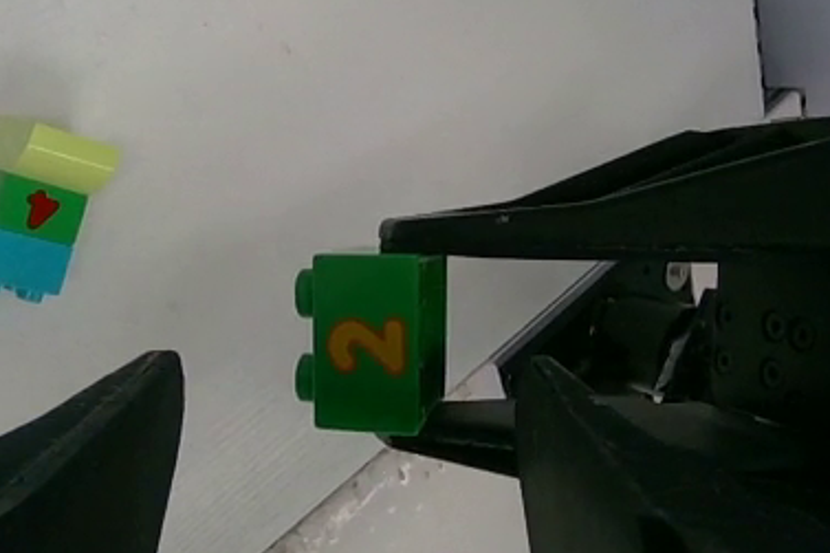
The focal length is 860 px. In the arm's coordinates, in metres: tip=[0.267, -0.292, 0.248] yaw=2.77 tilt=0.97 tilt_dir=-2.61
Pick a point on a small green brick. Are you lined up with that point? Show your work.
Small green brick: at (14, 203)
Where the gripper would land if lowered straight down: (328, 366)
Gap right in the image ≈ 0.012 m (as if seen from straight overhead; perspective puts the point's pixel left of the landing spot)
Gap up in the image ≈ 0.013 m
Image right, in the arm's axes = (cos(yaw), sin(yaw)) = (cos(2.77), sin(2.77)) = (-0.932, 0.363)
Image up, in the arm's axes = (-sin(yaw), cos(yaw)) = (-0.363, -0.932)
Move = gap right × image right + gap up × image up = 0.012 × (-0.932, 0.363) + 0.013 × (-0.363, -0.932) = (-0.016, -0.008) m
Target = tip + move = (0.267, -0.292) + (-0.016, -0.008) = (0.251, -0.300) m
Length of the move = √((-0.016)² + (-0.008)²) = 0.018 m
Lined up (within 0.02 m)? 0.018 < 0.02, so yes
